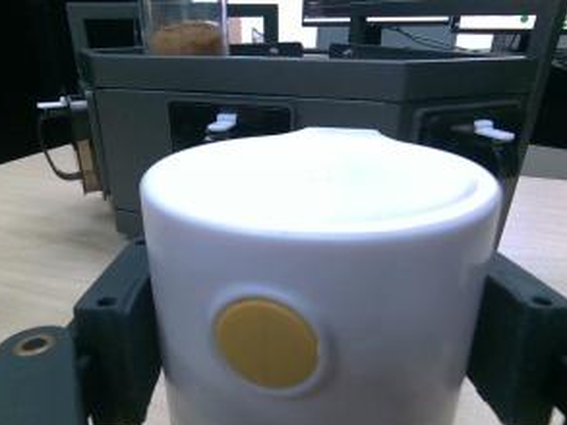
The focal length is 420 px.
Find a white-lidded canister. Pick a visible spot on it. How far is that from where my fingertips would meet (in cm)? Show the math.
Where the fingertips would meet: pixel (297, 256), depth ~ 11.2 cm
White-lidded canister: pixel (320, 226), depth ~ 5.6 cm
Forward = object depth - fingertip depth = 5.6 - 11.2 = -5.6 cm
Right of the fingertips ~ -0.1 cm
Down from the fingertips ~ -0.7 cm
Distance = sqrt(forward**2 + right**2 + down**2) = sqrt((-5.6)**2 + (-0.1)**2 + (-0.7)**2) = 5.6 cm
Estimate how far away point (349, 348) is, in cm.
6.1
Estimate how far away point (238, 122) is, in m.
0.264
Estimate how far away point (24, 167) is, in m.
0.549
